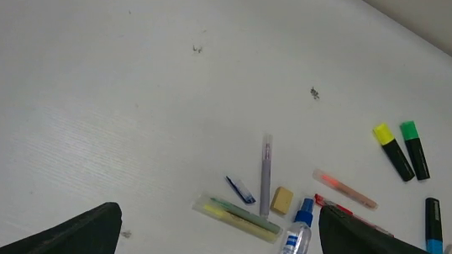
Measure the sideways offset of the tan eraser from the jaws. [inches] Tell me briefly.
It's 3 inches to the right.
lateral delta fingertips to the grey pen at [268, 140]
[inches] Tell me briefly.
Roughly 2 inches to the right.
How far does the hand have to reach forward to get level with the tan eraser (inches)? Tell me briefly.
Around 7 inches to go.
The grey pen: still ahead of the fingertips after they advance 6 inches in the direction they face? Write 1 for yes and 0 for no.
1
